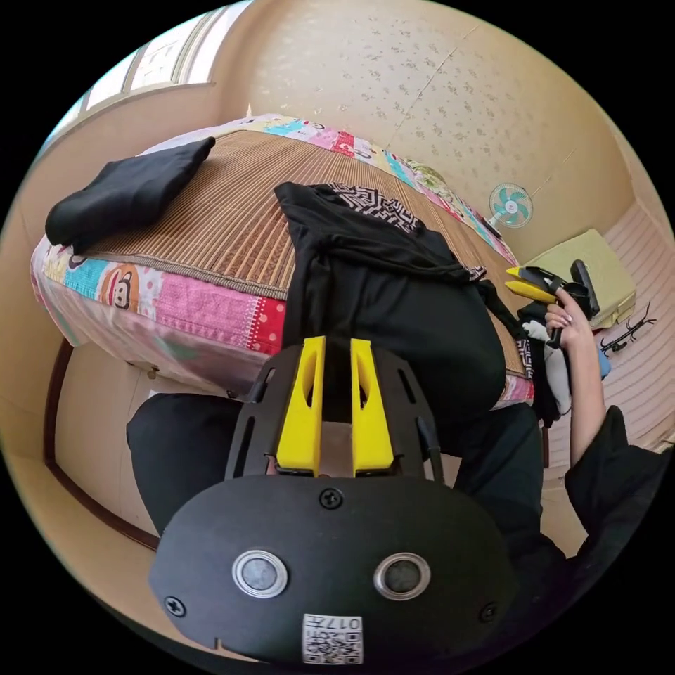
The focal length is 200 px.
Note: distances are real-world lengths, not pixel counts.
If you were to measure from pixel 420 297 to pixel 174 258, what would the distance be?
1.161 ft

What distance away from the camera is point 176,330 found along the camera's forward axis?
0.18 meters

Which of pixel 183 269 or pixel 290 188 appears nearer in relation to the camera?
pixel 183 269

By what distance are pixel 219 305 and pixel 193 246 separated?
0.10 m

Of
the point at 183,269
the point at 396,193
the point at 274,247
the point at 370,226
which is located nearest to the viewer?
the point at 183,269

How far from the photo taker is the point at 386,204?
0.42 meters

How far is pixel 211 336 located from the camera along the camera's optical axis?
0.631 ft

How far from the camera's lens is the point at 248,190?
0.930 ft

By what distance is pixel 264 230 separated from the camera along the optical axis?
24.8 centimetres

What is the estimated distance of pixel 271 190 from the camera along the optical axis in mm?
308

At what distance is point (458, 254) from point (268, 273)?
1.888 feet

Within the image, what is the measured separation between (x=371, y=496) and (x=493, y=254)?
3.958 ft

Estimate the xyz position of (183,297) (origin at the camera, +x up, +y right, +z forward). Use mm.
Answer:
(53, -173, 175)

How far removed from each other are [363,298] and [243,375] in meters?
0.20

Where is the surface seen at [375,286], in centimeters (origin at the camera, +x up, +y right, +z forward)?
(8.4, 5.1, 27.3)

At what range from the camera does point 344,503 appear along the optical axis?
4.5cm

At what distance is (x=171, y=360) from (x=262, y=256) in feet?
0.70

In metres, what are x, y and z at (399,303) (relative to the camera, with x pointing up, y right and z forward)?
(0.060, 0.087, 0.275)

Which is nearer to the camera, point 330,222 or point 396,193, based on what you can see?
point 330,222

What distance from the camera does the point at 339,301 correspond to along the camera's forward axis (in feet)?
0.78

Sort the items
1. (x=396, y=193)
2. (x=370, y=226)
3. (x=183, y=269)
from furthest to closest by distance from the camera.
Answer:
(x=396, y=193) > (x=370, y=226) > (x=183, y=269)

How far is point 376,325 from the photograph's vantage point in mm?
244

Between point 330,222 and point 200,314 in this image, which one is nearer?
point 200,314
